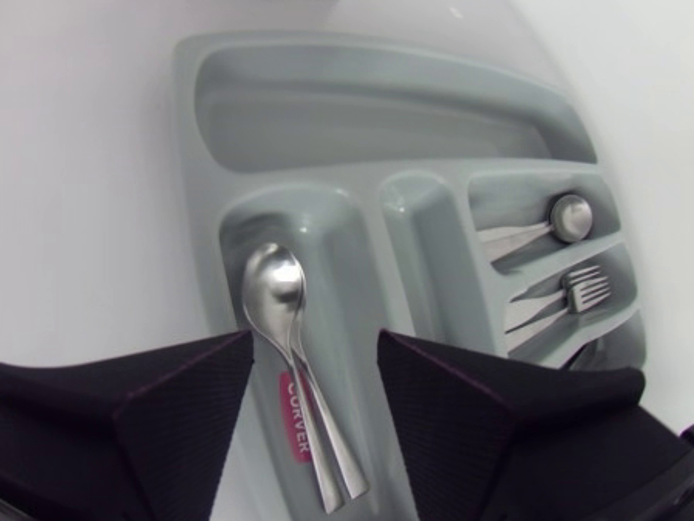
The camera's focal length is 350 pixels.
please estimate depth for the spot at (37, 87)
11.6 cm
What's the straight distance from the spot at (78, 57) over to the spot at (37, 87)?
3.0 cm
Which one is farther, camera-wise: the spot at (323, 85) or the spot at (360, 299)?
the spot at (323, 85)
